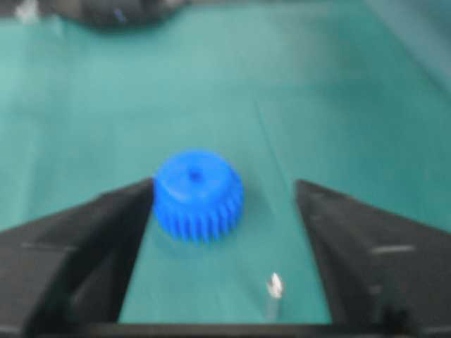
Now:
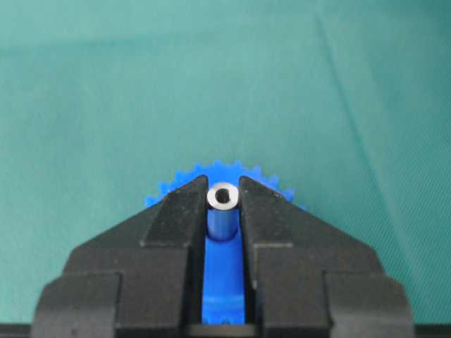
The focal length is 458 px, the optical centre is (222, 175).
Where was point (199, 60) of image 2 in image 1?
[185, 118]
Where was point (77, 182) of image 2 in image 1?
[119, 175]
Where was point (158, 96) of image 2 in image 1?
[162, 135]
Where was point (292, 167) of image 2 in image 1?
[236, 165]
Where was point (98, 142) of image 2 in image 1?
[129, 157]
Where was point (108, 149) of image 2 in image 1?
[135, 160]
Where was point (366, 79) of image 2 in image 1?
[278, 125]
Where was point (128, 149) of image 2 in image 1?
[146, 159]
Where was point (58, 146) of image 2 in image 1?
[107, 159]
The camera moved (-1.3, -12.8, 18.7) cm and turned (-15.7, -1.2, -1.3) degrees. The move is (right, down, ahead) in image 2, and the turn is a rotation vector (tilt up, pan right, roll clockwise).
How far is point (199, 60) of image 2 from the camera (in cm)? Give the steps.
Same point in image 1: (185, 118)
Lens distortion: small
Without the rotation = (185, 118) rotated by (15.7, 1.2, 1.3) degrees = (195, -18)
Parallax in y = -18 − 60 = -78 px
Pixels from centre = -18 − 175 = -193 px
Depth = (focal length × move down − pixels from centre × move ahead) / parallax = (458 × (-12.8) − (-193) × 18.7) / (-78) = (-5862.4 − (-3609.1)) / (-78) = -2253.3 / (-78) = 28.9 cm
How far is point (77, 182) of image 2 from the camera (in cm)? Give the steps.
Same point in image 1: (119, 175)
Lens distortion: small
Without the rotation = (119, 175) rotated by (15.7, 1.2, 1.3) degrees = (127, 44)
Parallax in y = 44 − 182 = -138 px
Pixels from centre = 44 − 175 = -131 px
Depth = (focal length × move down − pixels from centre × move ahead) / parallax = (458 × (-12.8) − (-131) × 18.7) / (-138) = (-5862.4 − (-2449.7)) / (-138) = -3412.7 / (-138) = 24.7 cm
